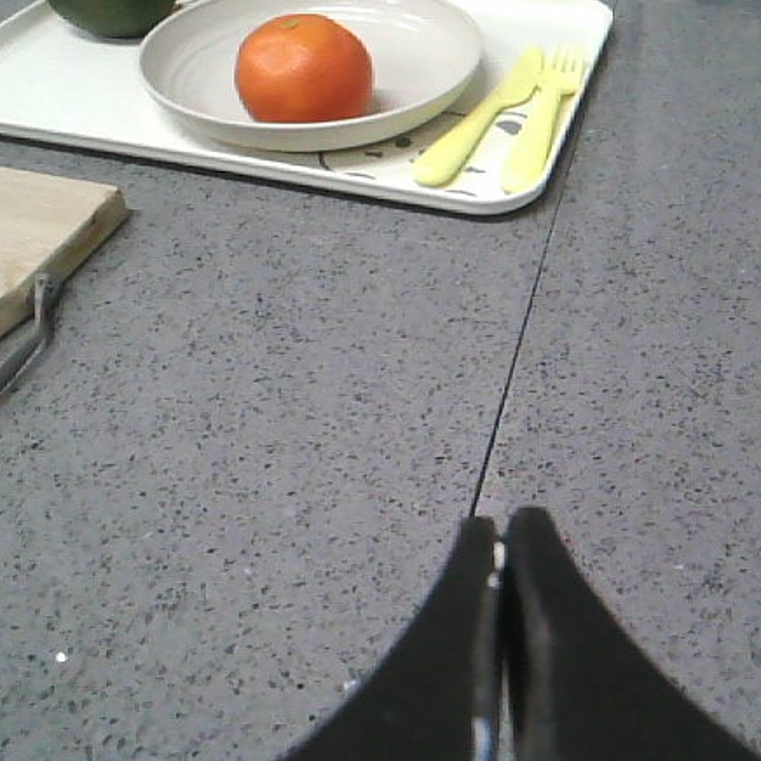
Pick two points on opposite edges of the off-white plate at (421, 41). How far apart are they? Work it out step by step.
Actual size ≈ 19.6 cm
Edges: (140, 65), (477, 65)
Size in the image = 477 − 140 = 337 px
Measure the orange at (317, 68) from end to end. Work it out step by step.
Actual size ≈ 6.9 cm
Edges: (236, 68), (370, 68)
Size in the image = 370 − 236 = 134 px
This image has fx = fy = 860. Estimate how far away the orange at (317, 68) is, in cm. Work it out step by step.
Depth = focal length × actual size / size in the image = 860 × 6.9 / 134 = 44.3 cm
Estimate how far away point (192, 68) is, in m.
0.536
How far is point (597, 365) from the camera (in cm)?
36.2
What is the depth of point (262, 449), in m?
0.326
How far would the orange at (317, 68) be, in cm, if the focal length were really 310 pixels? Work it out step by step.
Depth = focal length × actual size / size in the image = 310 × 6.9 / 134 = 16.0 cm
